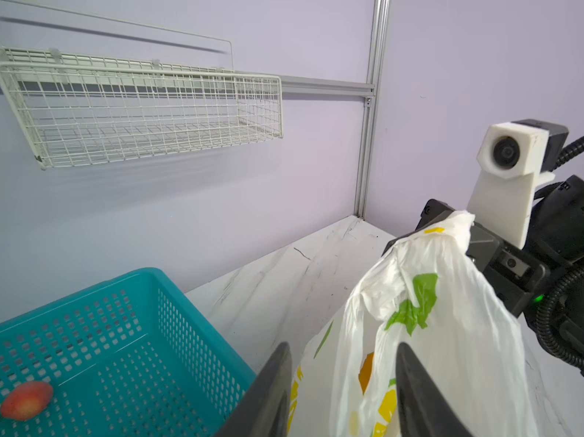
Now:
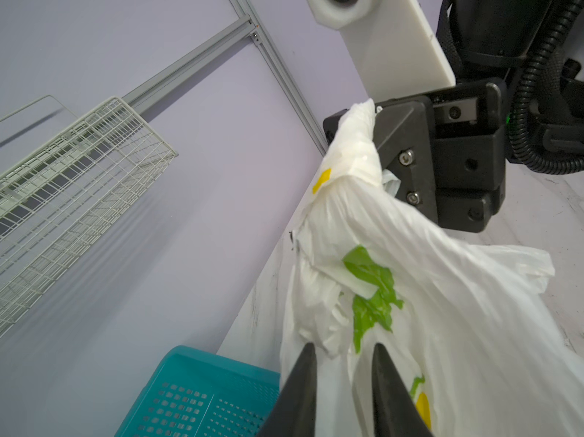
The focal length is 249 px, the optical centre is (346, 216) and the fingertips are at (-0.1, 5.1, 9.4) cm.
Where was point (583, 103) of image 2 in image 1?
out of view
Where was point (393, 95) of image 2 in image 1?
[482, 224]
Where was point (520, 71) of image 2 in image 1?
[564, 270]
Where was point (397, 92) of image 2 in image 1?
[486, 225]
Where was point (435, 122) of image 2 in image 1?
[497, 258]
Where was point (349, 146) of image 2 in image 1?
[459, 226]
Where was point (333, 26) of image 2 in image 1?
[484, 168]
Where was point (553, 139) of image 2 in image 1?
[567, 330]
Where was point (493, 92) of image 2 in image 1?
[541, 271]
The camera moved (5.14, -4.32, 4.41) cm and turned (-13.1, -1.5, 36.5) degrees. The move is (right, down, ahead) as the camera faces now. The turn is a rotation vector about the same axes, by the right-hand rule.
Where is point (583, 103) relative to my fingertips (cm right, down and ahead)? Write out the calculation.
In image 1: out of view, so can't triangulate
Depth by eye ≈ 14.8 cm
Right of the camera ≈ 14.2 cm
Down from the camera ≈ -6.3 cm
From the fingertips = (right, down, depth) - fingertips = (14.2, -6.3, 14.8) - (-0.1, 5.1, 9.4) = (14.3, -11.4, 5.4) cm
Between the fingers? no
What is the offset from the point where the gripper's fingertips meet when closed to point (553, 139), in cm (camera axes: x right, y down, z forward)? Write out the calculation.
In image 1: (567, 330)
Lens distortion: small, but non-square pixels can throw off triangulation
Depth by eye ≈ 14.9 cm
Right of the camera ≈ 12.5 cm
Down from the camera ≈ -4.4 cm
From the fingertips = (right, down, depth) - fingertips = (12.5, -4.4, 14.9) - (-0.1, 5.1, 9.4) = (12.6, -9.5, 5.5) cm
Between the fingers? no
